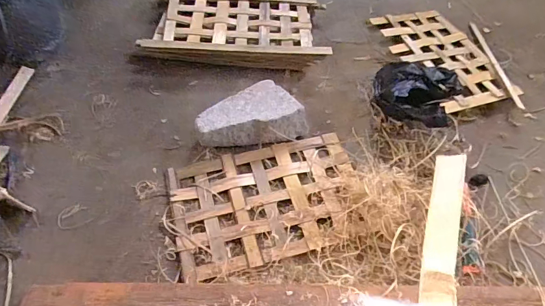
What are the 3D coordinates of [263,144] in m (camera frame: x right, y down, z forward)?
(-0.017, -0.017, 0.747)

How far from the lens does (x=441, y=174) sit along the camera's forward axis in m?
0.298

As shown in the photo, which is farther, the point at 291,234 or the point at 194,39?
the point at 194,39

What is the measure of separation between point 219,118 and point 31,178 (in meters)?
0.357

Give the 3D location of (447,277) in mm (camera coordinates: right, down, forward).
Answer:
(117, 83, 250)

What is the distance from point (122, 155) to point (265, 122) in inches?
11.24

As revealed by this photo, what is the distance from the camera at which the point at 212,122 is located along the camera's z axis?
0.704 metres

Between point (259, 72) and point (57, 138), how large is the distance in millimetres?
440

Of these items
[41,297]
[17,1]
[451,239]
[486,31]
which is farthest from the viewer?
[486,31]

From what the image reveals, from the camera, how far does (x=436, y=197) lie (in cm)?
29.0

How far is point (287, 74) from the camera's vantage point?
87.1 centimetres

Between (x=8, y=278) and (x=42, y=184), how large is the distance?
0.169 meters

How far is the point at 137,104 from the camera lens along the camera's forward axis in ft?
2.593

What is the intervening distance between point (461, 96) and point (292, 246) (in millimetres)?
527

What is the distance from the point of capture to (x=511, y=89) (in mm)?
866

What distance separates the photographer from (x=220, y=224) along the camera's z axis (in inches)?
25.80

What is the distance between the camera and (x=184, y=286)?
0.561 m

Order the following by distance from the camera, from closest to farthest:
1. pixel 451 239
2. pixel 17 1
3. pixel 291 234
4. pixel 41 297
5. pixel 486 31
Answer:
pixel 451 239 < pixel 41 297 < pixel 291 234 < pixel 17 1 < pixel 486 31

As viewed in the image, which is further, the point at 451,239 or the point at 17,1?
the point at 17,1

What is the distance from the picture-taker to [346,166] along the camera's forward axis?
0.729m

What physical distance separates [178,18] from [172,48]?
0.327 feet

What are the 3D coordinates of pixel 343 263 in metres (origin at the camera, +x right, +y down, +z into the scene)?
(0.118, 0.184, 0.624)
